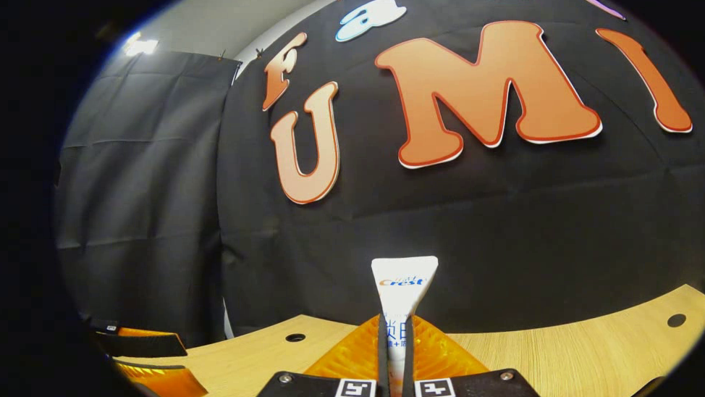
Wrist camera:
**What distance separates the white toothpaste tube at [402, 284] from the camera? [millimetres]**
roughly 151 millimeters

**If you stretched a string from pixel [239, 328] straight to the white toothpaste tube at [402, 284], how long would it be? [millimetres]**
roughly 894 millimeters

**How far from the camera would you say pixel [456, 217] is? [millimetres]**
roughly 360 millimeters

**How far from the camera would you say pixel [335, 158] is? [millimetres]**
roughly 526 millimeters

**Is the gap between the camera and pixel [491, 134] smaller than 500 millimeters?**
yes

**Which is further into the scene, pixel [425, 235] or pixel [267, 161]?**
pixel [267, 161]

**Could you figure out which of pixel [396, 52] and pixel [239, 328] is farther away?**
pixel [239, 328]

